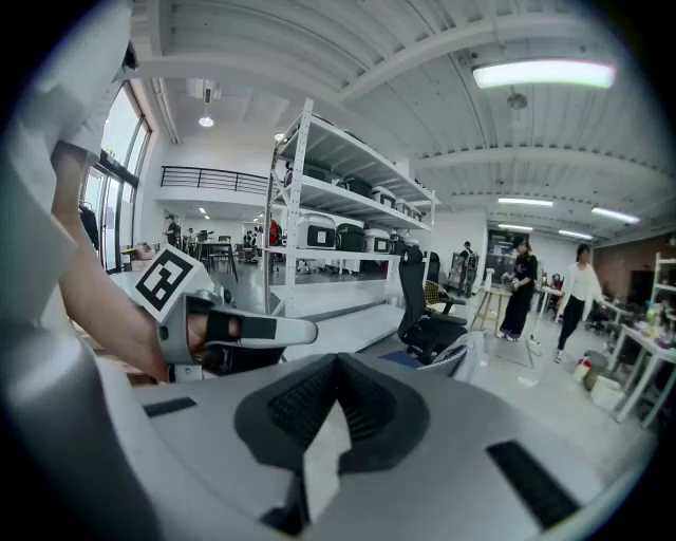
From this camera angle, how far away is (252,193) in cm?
549.5

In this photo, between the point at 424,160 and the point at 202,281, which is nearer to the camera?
the point at 202,281

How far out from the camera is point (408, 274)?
121.7 centimetres

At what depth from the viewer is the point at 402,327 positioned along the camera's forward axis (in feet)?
4.10

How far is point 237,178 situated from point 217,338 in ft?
22.74

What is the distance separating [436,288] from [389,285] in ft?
2.52

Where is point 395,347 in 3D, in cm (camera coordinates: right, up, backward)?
(65.7, -88.8, -170.1)

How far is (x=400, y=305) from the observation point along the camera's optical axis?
104.22 inches

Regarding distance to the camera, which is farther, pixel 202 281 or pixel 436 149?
pixel 436 149

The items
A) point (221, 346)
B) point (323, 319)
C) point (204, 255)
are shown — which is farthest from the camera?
point (204, 255)

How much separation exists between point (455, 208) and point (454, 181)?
1787mm

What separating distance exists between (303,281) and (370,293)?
2306 mm

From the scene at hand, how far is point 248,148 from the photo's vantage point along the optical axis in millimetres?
3859

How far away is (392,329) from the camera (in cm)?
178.7

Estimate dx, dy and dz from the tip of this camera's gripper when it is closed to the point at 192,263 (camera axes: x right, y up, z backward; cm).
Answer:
(-13.1, 6.0, -1.2)

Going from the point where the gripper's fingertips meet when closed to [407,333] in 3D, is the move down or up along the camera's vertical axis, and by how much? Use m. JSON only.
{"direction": "down", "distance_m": 0.472}

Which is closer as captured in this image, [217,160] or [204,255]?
[204,255]

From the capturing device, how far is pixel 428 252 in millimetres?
2044

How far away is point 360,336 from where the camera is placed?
5.224 feet

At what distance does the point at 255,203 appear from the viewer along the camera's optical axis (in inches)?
221.53

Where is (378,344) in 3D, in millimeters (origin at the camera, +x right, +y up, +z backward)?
(457, -858, -1724)

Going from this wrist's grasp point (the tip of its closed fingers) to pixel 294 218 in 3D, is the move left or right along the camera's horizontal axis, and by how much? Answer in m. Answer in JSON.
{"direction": "left", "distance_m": 0.241}

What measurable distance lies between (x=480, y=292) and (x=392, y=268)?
425.3 cm

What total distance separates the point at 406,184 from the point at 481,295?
15.729 ft

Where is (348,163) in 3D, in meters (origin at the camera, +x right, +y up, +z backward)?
(0.082, 1.010, -1.322)

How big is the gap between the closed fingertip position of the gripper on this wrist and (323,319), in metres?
1.85

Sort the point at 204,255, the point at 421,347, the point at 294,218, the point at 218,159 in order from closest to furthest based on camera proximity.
the point at 294,218
the point at 421,347
the point at 204,255
the point at 218,159
